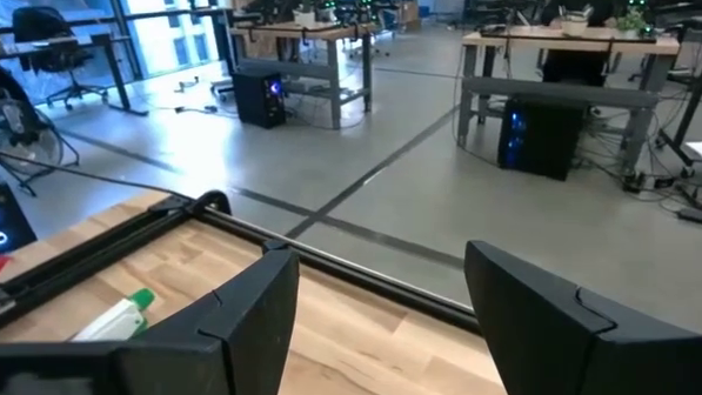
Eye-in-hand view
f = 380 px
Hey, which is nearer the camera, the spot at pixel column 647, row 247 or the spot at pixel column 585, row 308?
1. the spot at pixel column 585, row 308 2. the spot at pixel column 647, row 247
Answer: 1
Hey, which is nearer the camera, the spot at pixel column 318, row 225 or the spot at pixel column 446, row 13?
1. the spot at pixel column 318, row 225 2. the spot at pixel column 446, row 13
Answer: 1
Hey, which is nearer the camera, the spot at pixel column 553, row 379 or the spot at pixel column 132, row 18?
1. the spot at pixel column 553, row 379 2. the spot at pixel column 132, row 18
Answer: 1
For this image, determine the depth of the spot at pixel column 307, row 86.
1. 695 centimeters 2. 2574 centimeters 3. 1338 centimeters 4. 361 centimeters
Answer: 4
